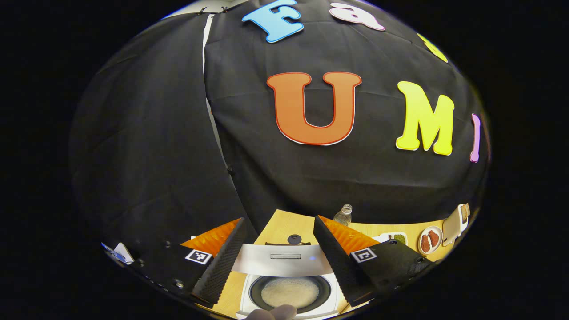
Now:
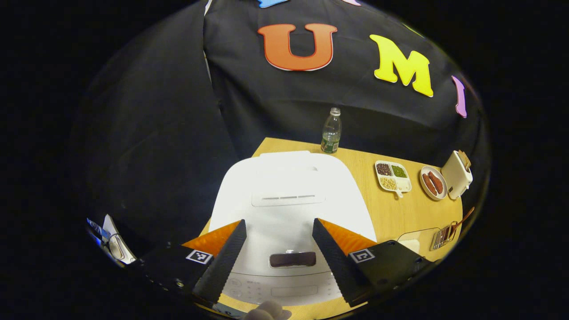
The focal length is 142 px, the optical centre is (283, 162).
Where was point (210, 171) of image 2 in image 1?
hidden
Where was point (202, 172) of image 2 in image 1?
hidden
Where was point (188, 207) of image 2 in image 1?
hidden
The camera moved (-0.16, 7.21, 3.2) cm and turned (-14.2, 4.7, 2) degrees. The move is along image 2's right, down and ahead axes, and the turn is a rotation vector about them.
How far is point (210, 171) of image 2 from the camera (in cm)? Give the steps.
In image 1: hidden, so can't triangulate
Depth ≈ 61.1 cm
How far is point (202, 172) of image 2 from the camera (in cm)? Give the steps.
In image 1: hidden, so can't triangulate
Depth ≈ 57.3 cm
